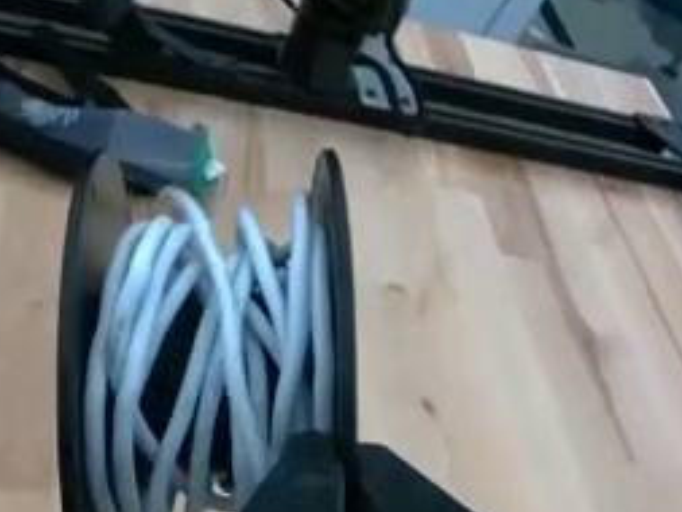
I need to know if the spot at 111,456 is closer than 5 cm to the camera.
No.
Between the spot at 111,456 and the spot at 190,276, what's the distance?
2.5 cm.
Compare the depth of the spot at 190,276 and the spot at 119,152; which is closer to the camera?
The spot at 190,276.
For my depth test, please say which of the spot at 79,510 and the spot at 378,324 is the farther object.
The spot at 378,324.
Depth estimate for the spot at 429,90, please.
75.5 cm.
How far is the spot at 429,90 from the spot at 119,152?
30.3 cm.
